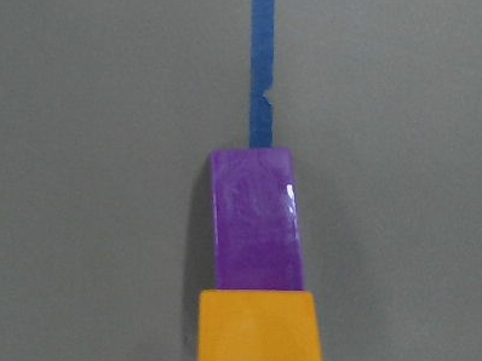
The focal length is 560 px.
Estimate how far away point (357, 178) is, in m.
0.233
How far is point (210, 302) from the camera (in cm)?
15.7
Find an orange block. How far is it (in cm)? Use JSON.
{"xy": [260, 344], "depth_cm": 14.9}
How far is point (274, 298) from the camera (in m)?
0.156
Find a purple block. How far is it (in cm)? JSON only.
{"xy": [252, 181], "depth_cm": 21.1}
